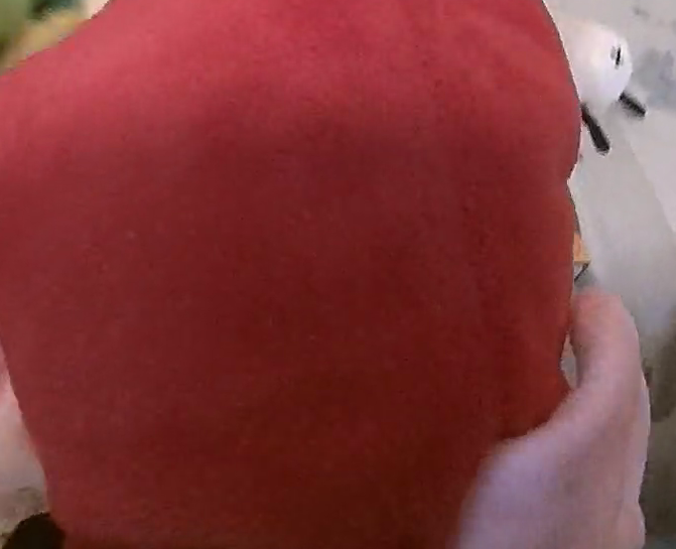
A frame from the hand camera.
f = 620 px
The direct distance between the point at (588, 442) and the red dress at pixel (281, 222) works out to 2 in.
The range from the camera to the point at (540, 345) is 3 in.
Of the point at (605, 30) and the red dress at pixel (281, 222), the more remote from the camera is the point at (605, 30).
The estimated depth of the point at (588, 442) from the camera is 3 in.
The range from the camera to the point at (173, 311) is 3 in.
